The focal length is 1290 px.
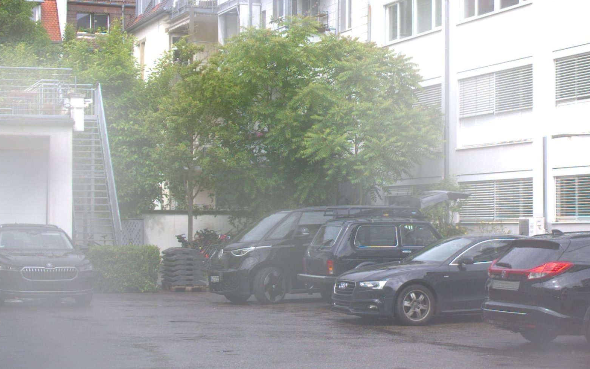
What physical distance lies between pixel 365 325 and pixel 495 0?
22.3m

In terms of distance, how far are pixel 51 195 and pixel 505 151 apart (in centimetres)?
1340

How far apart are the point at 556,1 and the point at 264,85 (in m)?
9.00

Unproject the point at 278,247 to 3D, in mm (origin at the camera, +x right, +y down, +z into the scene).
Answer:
(-315, 1218, 24927)

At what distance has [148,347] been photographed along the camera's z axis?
1550 cm

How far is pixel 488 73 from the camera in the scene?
124ft

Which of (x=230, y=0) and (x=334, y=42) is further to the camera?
(x=230, y=0)

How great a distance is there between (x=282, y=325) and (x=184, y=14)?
42063mm

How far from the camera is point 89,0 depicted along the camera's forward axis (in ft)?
241

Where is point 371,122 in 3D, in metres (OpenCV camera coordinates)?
(2.16, -1.76, 36.71)

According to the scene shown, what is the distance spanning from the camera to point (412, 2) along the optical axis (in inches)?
1699

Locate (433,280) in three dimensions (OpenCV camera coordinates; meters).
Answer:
(2.10, 1.45, 19.55)

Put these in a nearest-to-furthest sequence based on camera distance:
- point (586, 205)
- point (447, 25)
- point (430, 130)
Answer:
point (586, 205), point (430, 130), point (447, 25)

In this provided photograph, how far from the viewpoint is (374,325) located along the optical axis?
19.6 m

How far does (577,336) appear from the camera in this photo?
15.1 m

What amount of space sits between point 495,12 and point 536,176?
6.71 metres

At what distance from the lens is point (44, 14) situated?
61356mm

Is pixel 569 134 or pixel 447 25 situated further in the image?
pixel 447 25

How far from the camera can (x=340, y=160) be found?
1401 inches

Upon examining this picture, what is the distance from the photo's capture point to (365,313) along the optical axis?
19692 millimetres

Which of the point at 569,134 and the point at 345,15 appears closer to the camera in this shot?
the point at 569,134

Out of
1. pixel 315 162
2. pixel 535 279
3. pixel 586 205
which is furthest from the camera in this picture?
pixel 315 162

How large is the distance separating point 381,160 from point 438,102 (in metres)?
4.57
